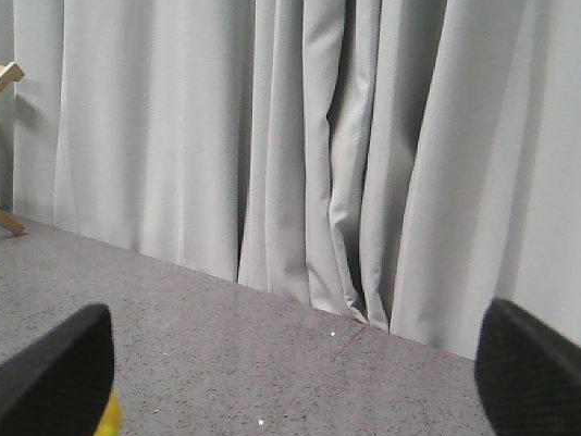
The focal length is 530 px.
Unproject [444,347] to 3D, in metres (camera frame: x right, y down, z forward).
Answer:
(0.184, 0.154, 0.643)

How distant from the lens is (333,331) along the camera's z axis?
653 mm

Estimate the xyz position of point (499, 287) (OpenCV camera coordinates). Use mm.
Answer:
(240, 79, 611)

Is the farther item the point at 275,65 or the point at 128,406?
the point at 275,65

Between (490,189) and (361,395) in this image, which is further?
(490,189)

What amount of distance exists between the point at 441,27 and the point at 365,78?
0.099 m

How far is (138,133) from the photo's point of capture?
829 millimetres

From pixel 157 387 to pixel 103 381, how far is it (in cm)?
44.1

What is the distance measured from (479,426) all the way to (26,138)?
820mm

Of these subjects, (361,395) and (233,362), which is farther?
(233,362)

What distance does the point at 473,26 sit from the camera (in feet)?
1.768

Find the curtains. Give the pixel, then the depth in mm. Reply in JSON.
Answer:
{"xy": [332, 129], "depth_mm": 627}

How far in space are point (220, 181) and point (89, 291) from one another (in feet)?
0.728

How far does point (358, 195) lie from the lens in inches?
24.75

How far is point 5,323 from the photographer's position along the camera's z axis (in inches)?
24.34

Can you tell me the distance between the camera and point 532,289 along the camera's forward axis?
595 millimetres

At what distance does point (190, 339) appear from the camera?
0.611 m

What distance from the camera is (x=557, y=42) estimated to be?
0.539 meters
